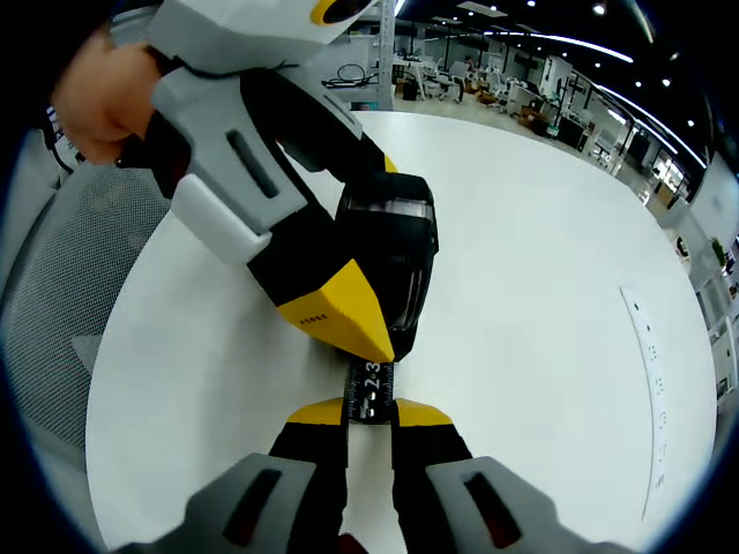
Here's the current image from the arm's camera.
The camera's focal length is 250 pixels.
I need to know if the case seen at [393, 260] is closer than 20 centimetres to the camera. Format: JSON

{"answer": true}

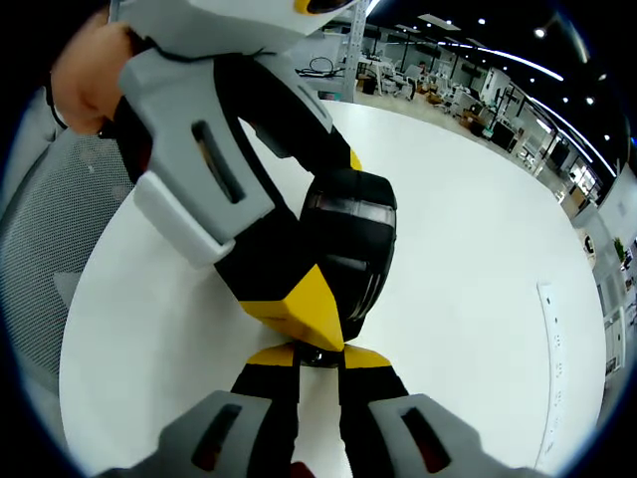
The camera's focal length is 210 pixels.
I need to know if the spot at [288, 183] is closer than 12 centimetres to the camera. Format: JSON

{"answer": false}

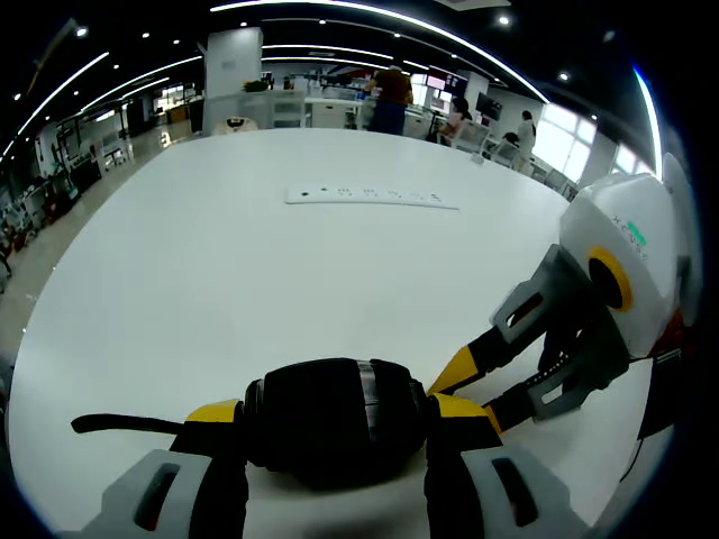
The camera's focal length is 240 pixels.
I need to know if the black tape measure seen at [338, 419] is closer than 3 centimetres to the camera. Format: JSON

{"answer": false}

